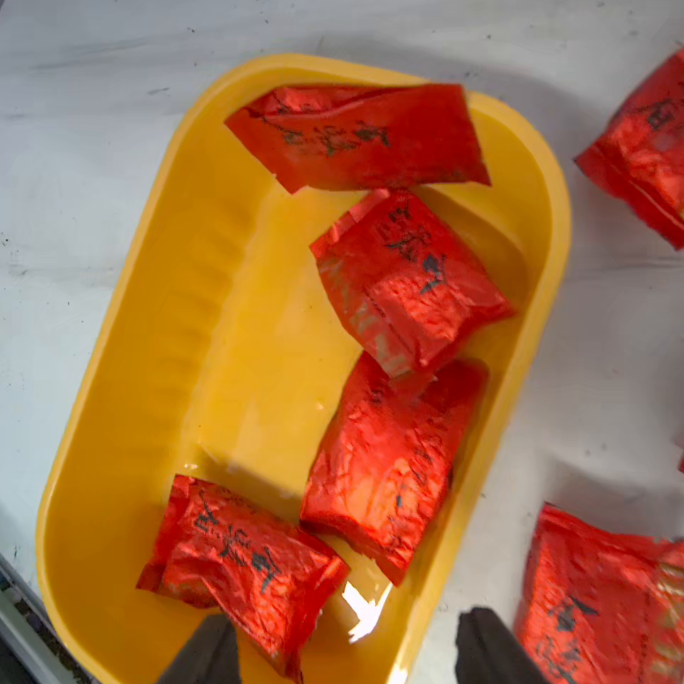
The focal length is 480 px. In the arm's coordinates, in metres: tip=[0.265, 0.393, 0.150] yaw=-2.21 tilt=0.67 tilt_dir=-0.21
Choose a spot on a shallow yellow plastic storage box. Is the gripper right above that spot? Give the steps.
Shallow yellow plastic storage box: pixel (186, 317)
Spot straight below the gripper: (427, 533)
Offset right in the image ≈ -0.116 m
Offset up in the image ≈ 0.091 m
Image right, in the arm's axes = (cos(yaw), sin(yaw)) = (cos(-2.21), sin(-2.21)) = (-0.597, -0.803)
Image up, in the arm's axes = (-sin(yaw), cos(yaw)) = (0.803, -0.597)
Move = offset right * image right + offset up * image up = -0.116 * (-0.597, -0.803) + 0.091 * (0.803, -0.597) = (0.142, 0.039) m
Target = tip + move = (0.265, 0.393) + (0.142, 0.039) = (0.407, 0.432) m
Length of the move = sqrt(0.142^2 + 0.039^2) = 0.147 m
Lined up (within 0.02 m)? 0.147 >= 0.02, so no
